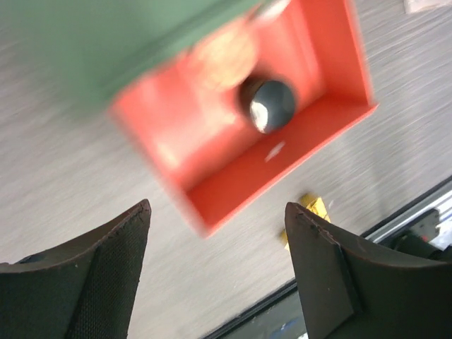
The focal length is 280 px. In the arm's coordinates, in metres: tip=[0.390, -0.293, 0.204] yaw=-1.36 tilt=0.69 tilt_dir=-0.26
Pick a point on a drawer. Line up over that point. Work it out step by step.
Drawer: pixel (304, 134)
Spot straight below the gripper: (176, 157)
Offset right in the image ≈ 0.105 m
Offset up in the image ≈ 0.023 m
Image right, in the arm's axes = (cos(yaw), sin(yaw)) = (cos(-1.36), sin(-1.36)) = (0.209, -0.978)
Image up, in the arm's axes = (-sin(yaw), cos(yaw)) = (0.978, 0.209)
Move = offset right × image right + offset up × image up = 0.105 × (0.209, -0.978) + 0.023 × (0.978, 0.209) = (0.044, -0.098) m
New position = tip + move = (0.390, -0.293) + (0.044, -0.098) = (0.434, -0.391) m
Distance to move = √(0.044² + (-0.098)²) = 0.107 m
Already lined up (within 0.02 m)? 0.107 ≥ 0.02, so no
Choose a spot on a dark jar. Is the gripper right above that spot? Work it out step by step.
Dark jar: pixel (267, 104)
Spot straight below the gripper: (176, 157)
Offset right in the image ≈ 0.070 m
Offset up in the image ≈ 0.048 m
Image right, in the arm's axes = (cos(yaw), sin(yaw)) = (cos(-1.36), sin(-1.36)) = (0.209, -0.978)
Image up, in the arm's axes = (-sin(yaw), cos(yaw)) = (0.978, 0.209)
Move = offset right × image right + offset up × image up = 0.070 × (0.209, -0.978) + 0.048 × (0.978, 0.209) = (0.062, -0.058) m
New position = tip + move = (0.390, -0.293) + (0.062, -0.058) = (0.452, -0.351) m
Distance to move = √(0.062² + (-0.058)²) = 0.085 m
Lined up (within 0.02 m)? 0.085 ≥ 0.02, so no
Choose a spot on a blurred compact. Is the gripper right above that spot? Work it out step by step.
Blurred compact: pixel (226, 54)
Spot straight below the gripper: (176, 157)
Offset right in the image ≈ 0.036 m
Offset up in the image ≈ 0.086 m
Image right, in the arm's axes = (cos(yaw), sin(yaw)) = (cos(-1.36), sin(-1.36)) = (0.209, -0.978)
Image up, in the arm's axes = (-sin(yaw), cos(yaw)) = (0.978, 0.209)
Move = offset right × image right + offset up × image up = 0.036 × (0.209, -0.978) + 0.086 × (0.978, 0.209) = (0.092, -0.017) m
New position = tip + move = (0.390, -0.293) + (0.092, -0.017) = (0.482, -0.310) m
Distance to move = √(0.092² + (-0.017)²) = 0.094 m
Lined up (within 0.02 m)? 0.094 ≥ 0.02, so no
